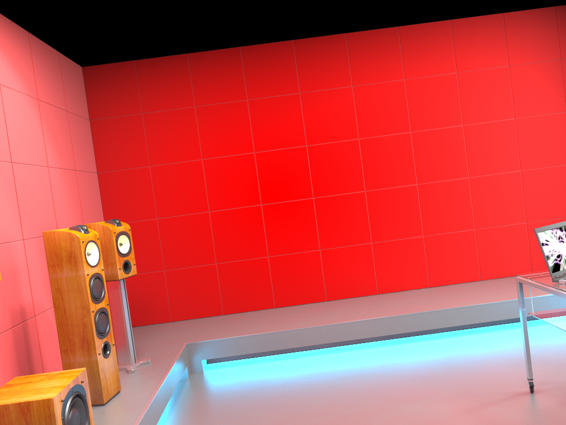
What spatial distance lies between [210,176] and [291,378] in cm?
204

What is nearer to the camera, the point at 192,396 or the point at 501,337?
the point at 192,396

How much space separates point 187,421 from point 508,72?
4117 mm

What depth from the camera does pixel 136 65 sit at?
4601 millimetres

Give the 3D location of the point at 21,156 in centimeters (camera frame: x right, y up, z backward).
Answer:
(-174, 37, -327)

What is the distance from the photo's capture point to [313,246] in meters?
4.69

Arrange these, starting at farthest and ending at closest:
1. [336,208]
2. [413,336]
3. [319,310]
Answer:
[336,208] → [319,310] → [413,336]

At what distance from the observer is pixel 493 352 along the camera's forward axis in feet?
11.6

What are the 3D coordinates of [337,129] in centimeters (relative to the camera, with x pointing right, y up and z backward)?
(52, 78, -465)

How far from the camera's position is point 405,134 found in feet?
15.3

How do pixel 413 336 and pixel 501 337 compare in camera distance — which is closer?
pixel 501 337

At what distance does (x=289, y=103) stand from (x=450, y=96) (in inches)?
60.0

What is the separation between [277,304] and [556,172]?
116 inches

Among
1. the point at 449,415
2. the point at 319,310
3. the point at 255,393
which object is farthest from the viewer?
the point at 319,310

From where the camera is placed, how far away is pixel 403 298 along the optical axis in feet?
14.5

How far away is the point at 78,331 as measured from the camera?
2828mm

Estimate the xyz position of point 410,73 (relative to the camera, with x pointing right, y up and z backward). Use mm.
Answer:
(1206, 1310, -4639)

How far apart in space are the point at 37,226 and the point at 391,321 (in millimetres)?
2720

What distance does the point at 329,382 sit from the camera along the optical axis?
3375 mm

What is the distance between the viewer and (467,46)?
15.2 feet

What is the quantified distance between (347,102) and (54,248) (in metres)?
2.93

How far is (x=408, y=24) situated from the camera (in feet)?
15.2

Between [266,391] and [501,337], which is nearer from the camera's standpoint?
[266,391]
